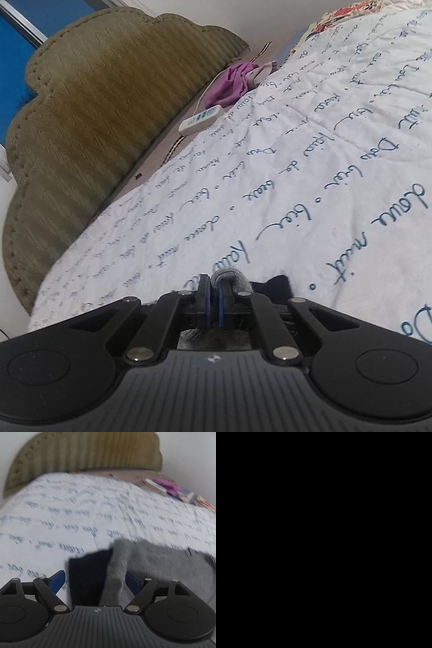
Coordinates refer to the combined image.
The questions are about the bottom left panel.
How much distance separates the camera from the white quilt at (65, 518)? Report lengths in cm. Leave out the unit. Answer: 29.5
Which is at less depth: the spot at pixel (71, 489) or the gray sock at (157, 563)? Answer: gray sock at (157, 563)
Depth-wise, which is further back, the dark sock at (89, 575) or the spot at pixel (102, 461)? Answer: spot at pixel (102, 461)
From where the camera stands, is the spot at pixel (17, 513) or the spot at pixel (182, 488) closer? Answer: spot at pixel (17, 513)
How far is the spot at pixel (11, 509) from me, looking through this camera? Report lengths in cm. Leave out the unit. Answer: 26.5
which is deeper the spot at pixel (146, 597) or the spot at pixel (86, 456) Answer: spot at pixel (86, 456)
